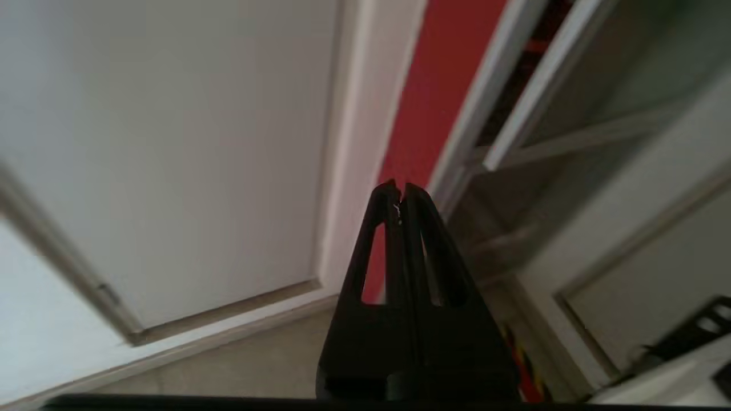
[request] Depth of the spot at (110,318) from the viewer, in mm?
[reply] 884
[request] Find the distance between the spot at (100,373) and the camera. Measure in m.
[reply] 1.051
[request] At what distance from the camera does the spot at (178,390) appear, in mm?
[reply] 1144
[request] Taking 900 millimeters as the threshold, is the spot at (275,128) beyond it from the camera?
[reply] no
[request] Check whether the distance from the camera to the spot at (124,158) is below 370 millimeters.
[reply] no
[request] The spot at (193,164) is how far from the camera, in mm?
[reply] 657
